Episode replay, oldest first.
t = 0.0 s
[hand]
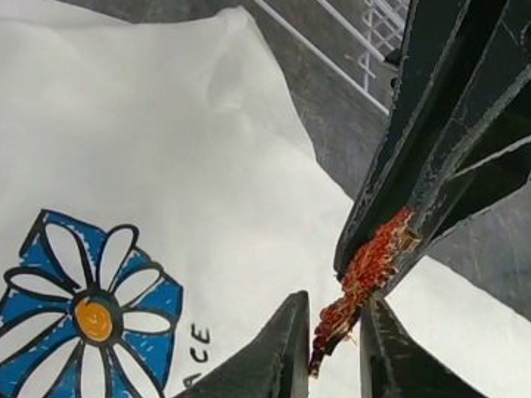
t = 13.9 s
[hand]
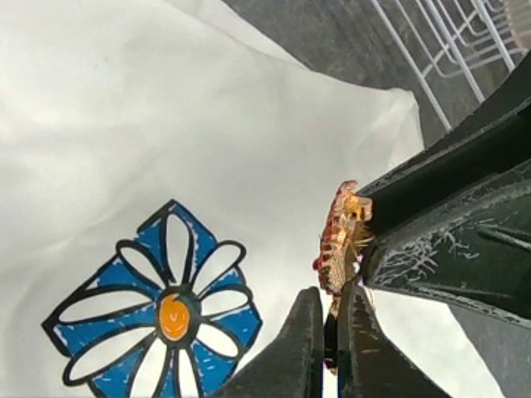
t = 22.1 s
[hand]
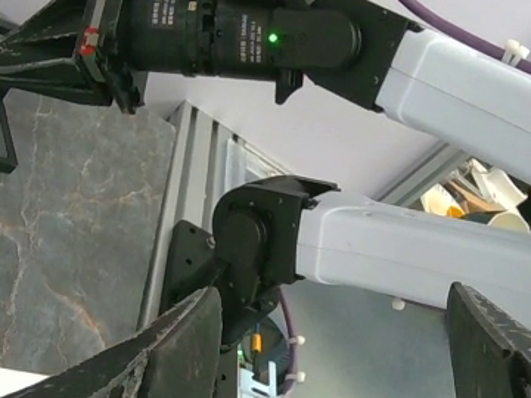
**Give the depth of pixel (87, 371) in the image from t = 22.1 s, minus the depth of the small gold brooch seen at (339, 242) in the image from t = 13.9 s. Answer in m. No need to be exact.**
-0.04

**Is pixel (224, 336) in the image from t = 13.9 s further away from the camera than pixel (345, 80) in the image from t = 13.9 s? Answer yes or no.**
No.

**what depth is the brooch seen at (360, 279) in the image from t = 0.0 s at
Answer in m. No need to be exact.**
0.14

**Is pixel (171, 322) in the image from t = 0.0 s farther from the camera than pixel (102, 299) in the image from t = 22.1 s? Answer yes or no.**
No.

